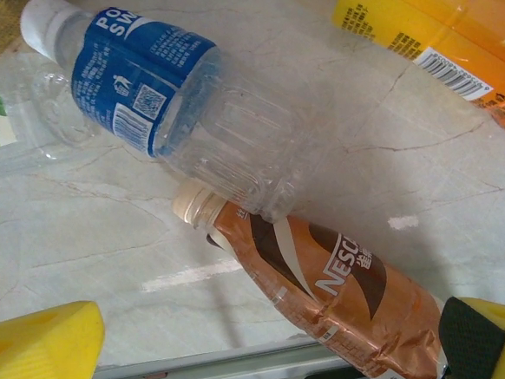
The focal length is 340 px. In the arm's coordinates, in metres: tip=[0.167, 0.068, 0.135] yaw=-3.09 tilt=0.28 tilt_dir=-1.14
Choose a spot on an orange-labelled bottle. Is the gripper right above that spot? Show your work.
Orange-labelled bottle: at (443, 31)
Spot straight below the gripper: (288, 218)
Offset right in the picture ≈ 0.065 m
Offset up in the picture ≈ 0.088 m
Picture right, in the arm's axes = (cos(yaw), sin(yaw)) = (cos(-3.09), sin(-3.09)) = (-0.999, -0.052)
Picture up, in the arm's axes = (-sin(yaw), cos(yaw)) = (0.052, -0.999)
Move = offset right × picture right + offset up × picture up = 0.065 × (-0.999, -0.052) + 0.088 × (0.052, -0.999) = (-0.060, -0.091) m
New position = tip + move = (0.167, 0.068) + (-0.060, -0.091) = (0.107, -0.023) m
Distance to move = √((-0.060)² + (-0.091)²) = 0.109 m
Lined up (within 0.02 m)? 0.109 ≥ 0.02, so no
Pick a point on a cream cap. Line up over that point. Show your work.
Cream cap: at (199, 206)
Spot straight below the gripper: (288, 218)
Offset right in the picture ≈ -0.049 m
Offset up in the picture ≈ 0.007 m
Picture right, in the arm's axes = (cos(yaw), sin(yaw)) = (cos(-3.09), sin(-3.09)) = (-0.999, -0.052)
Picture up, in the arm's axes = (-sin(yaw), cos(yaw)) = (0.052, -0.999)
Move = offset right × picture right + offset up × picture up = -0.049 × (-0.999, -0.052) + 0.007 × (0.052, -0.999) = (0.049, -0.004) m
New position = tip + move = (0.167, 0.068) + (0.049, -0.004) = (0.216, 0.064) m
Distance to move = √(0.049² + (-0.004)²) = 0.049 m
Already lined up (within 0.02 m)? 0.049 ≥ 0.02, so no
